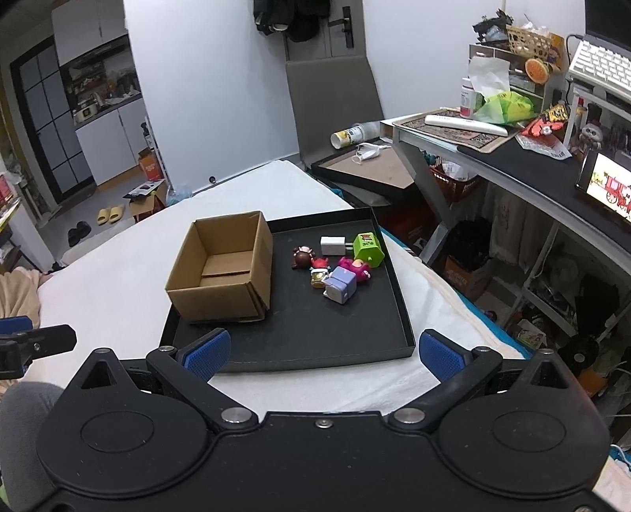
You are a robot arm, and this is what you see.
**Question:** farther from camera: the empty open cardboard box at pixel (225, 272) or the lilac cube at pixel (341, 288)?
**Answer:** The empty open cardboard box.

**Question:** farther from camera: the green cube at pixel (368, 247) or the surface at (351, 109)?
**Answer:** The surface at (351, 109).

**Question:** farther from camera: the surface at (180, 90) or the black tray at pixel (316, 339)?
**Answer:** The surface at (180, 90).

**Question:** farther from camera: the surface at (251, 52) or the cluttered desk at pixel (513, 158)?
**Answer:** The surface at (251, 52).

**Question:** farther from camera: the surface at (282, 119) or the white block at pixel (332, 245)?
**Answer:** The surface at (282, 119).

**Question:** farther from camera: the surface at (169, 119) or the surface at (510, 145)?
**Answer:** The surface at (169, 119).

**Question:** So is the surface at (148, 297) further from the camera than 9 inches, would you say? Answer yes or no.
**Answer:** Yes.

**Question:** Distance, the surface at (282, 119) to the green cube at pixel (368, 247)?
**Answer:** 63.3 inches.

